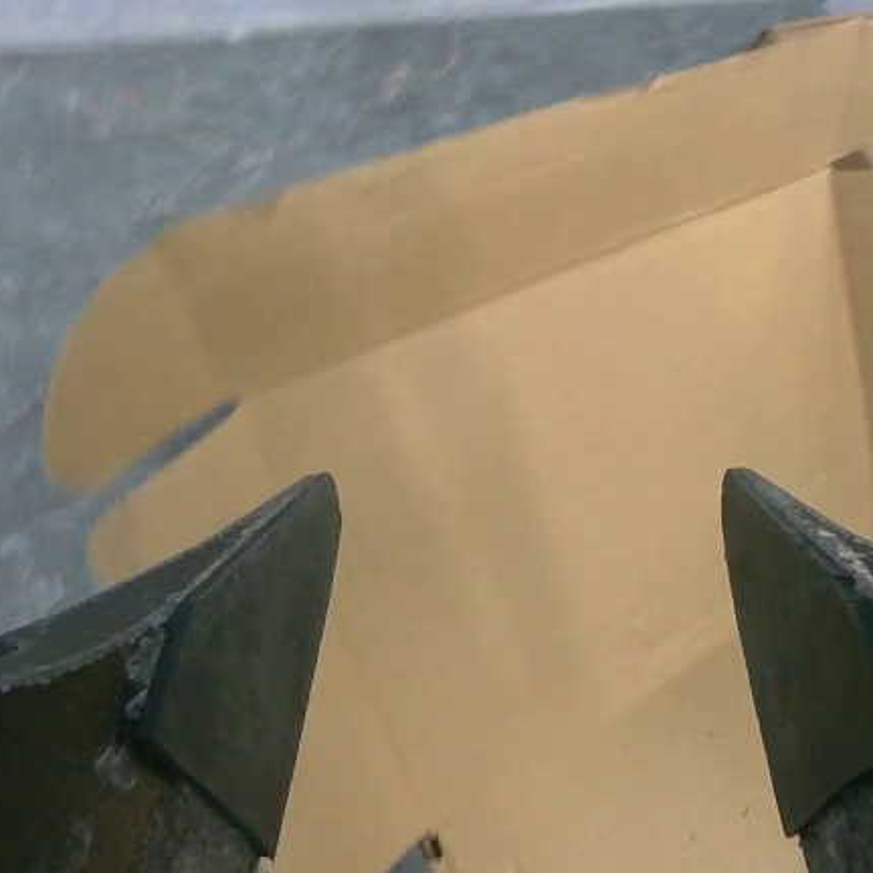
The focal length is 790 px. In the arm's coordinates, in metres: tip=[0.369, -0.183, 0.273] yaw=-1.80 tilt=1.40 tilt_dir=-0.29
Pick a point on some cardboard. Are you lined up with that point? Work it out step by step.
Cardboard: at (526, 326)
Where the gripper would land if lowered vertically: (337, 690)
Gap right in the picture ≈ 0.034 m
Gap up in the picture ≈ 0.104 m
Picture right, in the arm's axes = (cos(yaw), sin(yaw)) = (cos(-1.80), sin(-1.80)) = (-0.227, -0.974)
Picture up, in the arm's axes = (-sin(yaw), cos(yaw)) = (0.974, -0.227)
Move = gap right × picture right + gap up × picture up = 0.034 × (-0.227, -0.974) + 0.104 × (0.974, -0.227) = (0.094, -0.057) m
Goal = tip + move = (0.369, -0.183) + (0.094, -0.057) = (0.463, -0.240) m
Distance to move = √(0.094² + (-0.057)²) = 0.110 m
Lined up (within 0.02 m)? 0.110 ≥ 0.02, so no
